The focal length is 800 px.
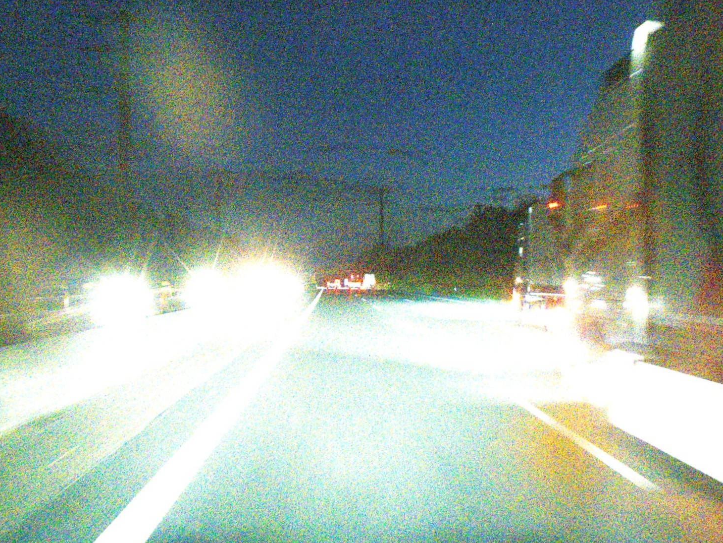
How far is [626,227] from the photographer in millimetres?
7774

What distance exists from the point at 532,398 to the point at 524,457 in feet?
11.6

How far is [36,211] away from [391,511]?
240 ft

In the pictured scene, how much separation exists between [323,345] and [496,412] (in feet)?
30.8

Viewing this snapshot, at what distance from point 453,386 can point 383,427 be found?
11.5 ft

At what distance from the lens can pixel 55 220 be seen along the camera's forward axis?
78.6 m

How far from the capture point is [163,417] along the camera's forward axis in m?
8.67

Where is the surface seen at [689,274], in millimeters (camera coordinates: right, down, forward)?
(2656, 27, 6501)

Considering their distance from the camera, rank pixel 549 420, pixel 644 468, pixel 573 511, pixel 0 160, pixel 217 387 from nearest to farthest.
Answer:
pixel 573 511, pixel 644 468, pixel 549 420, pixel 217 387, pixel 0 160

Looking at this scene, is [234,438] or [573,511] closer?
[573,511]

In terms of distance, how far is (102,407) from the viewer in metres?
9.37

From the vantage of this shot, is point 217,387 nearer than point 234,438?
No

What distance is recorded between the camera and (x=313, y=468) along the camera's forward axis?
6439 millimetres

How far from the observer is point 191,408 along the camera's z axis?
30.4ft

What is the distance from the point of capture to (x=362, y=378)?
12.4 meters

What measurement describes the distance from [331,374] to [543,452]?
6.19 m

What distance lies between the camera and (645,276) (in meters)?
7.28

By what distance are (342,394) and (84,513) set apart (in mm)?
5647

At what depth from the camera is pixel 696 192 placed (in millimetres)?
6569

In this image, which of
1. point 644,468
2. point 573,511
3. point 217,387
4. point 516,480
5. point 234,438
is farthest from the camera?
point 217,387

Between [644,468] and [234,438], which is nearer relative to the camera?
[644,468]

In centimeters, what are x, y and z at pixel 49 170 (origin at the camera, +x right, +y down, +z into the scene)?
(-2922, -903, 7483)

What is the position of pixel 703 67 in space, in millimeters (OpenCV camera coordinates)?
(2827, -1606, 6635)
